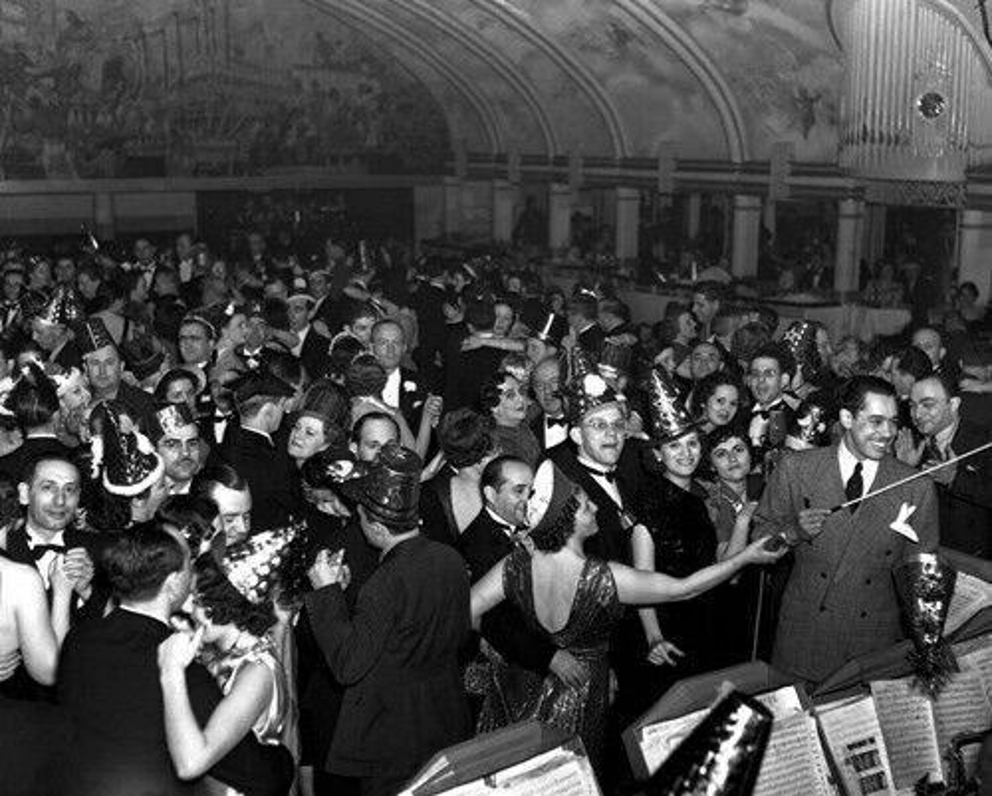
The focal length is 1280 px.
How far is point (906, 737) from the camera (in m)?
4.211
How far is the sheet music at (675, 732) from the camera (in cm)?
376.7
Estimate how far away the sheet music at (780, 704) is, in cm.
396.9
